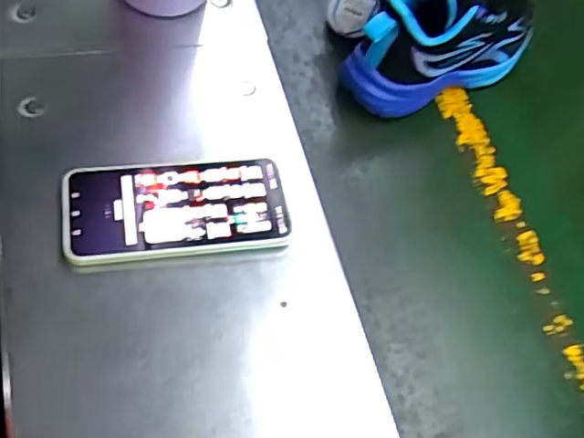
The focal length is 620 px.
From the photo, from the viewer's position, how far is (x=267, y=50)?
56.9cm

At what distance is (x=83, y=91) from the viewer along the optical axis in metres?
0.503

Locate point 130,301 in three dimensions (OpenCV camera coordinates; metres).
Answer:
(-0.111, 0.056, 0.420)

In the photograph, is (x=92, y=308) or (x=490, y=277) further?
(x=490, y=277)

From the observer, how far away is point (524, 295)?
1.688ft

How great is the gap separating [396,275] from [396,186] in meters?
0.087

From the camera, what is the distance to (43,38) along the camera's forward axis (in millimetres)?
526

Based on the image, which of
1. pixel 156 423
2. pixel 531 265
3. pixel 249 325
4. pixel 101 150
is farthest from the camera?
pixel 531 265

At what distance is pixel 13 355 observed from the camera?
39.3 centimetres

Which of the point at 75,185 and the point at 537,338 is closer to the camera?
the point at 75,185

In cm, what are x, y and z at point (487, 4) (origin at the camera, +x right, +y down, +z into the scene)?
(17.1, -18.8, 54.7)

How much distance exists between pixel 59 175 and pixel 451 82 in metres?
0.357

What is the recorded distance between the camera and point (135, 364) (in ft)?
1.300

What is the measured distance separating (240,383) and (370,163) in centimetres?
24.0

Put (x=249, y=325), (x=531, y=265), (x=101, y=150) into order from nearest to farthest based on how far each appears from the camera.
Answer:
(x=249, y=325) → (x=101, y=150) → (x=531, y=265)

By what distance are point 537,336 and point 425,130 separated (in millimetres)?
209

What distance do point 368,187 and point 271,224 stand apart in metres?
0.119

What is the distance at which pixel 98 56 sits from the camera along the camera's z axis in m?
0.526

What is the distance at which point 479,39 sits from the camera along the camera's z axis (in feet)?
1.830

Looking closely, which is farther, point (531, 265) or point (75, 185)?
point (531, 265)

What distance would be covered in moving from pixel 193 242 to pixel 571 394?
0.307 meters

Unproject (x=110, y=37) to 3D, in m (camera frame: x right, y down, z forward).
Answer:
(-0.157, -0.157, 0.534)

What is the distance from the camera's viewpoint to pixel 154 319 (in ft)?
1.360
